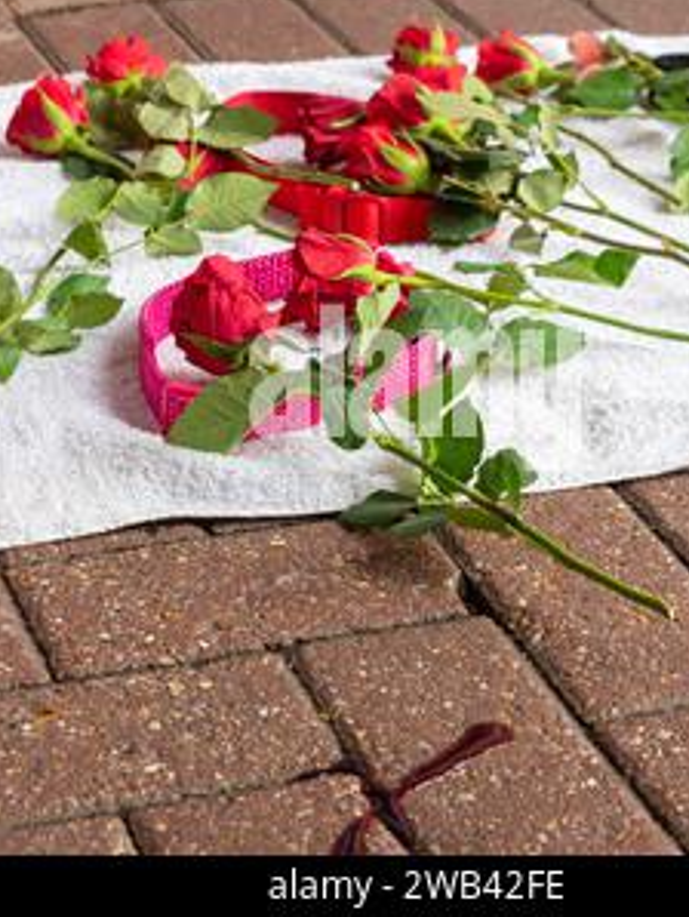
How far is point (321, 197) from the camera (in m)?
2.348
